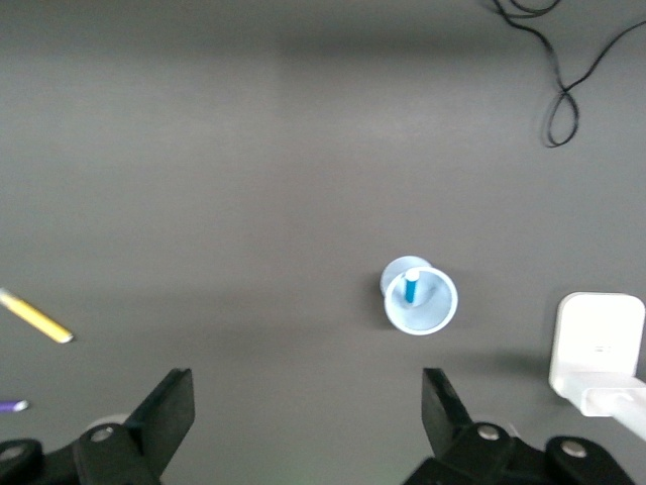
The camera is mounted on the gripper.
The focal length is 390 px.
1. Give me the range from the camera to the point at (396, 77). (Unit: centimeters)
It's roughly 54.5 centimeters from the lens.
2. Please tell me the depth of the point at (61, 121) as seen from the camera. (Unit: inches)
Close to 22.3 inches.
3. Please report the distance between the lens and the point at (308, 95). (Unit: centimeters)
It's 55.2 centimeters away.
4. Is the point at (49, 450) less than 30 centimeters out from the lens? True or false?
false
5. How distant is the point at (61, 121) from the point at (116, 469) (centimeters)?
Estimated: 63.1 centimeters.
